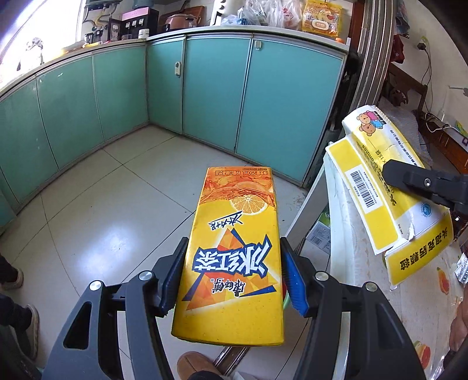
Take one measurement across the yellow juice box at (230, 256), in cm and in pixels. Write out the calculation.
Real span ~ 5.2 cm
Edges: (185, 256), (280, 256)
Span in pixels = 280 - 185 = 95 px
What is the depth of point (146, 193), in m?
0.773
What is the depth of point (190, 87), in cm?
89.4
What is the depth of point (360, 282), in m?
0.126
